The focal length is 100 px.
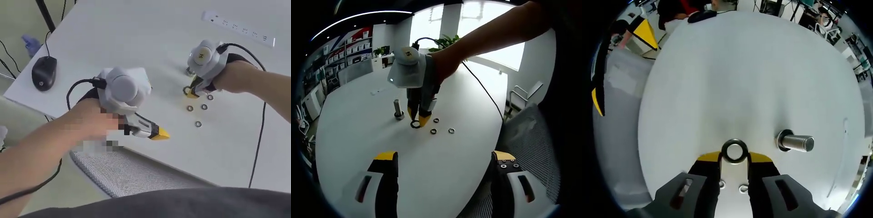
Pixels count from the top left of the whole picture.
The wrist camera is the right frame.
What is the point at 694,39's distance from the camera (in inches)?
7.42

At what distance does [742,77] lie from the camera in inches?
6.29

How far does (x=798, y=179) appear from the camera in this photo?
11.9 cm

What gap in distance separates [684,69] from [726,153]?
0.17 m

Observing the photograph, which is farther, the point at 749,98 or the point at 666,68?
the point at 666,68

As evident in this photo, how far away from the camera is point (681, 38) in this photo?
7.67 inches

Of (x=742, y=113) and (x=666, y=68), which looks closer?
(x=742, y=113)

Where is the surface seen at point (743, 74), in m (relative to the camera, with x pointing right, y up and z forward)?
(0.022, 0.065, 0.160)

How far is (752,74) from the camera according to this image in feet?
0.53

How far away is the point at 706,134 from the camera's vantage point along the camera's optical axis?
14.3 cm

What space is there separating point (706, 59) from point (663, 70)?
11.1 centimetres

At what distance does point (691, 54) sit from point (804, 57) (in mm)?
281

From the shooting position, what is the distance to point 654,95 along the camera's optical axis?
161mm

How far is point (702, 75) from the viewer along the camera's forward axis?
16.3 cm

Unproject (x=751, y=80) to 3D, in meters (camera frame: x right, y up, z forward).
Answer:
(0.034, 0.053, 0.158)

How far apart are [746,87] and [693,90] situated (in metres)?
0.09

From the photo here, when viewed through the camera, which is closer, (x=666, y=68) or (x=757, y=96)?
(x=757, y=96)
